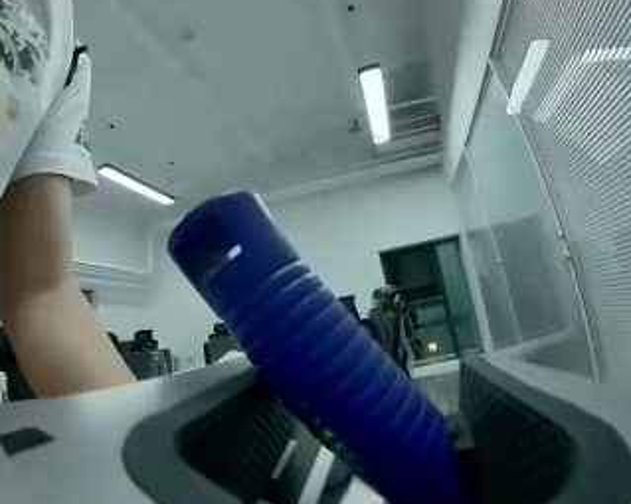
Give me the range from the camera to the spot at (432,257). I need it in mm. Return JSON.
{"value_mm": 4346}

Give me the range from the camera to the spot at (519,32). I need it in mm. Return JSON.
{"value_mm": 1075}

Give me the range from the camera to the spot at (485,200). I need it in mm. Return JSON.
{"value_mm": 2558}

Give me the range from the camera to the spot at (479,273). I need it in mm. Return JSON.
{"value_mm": 3463}

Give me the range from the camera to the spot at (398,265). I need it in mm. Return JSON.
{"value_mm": 4491}

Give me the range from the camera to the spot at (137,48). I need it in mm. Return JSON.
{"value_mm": 2421}

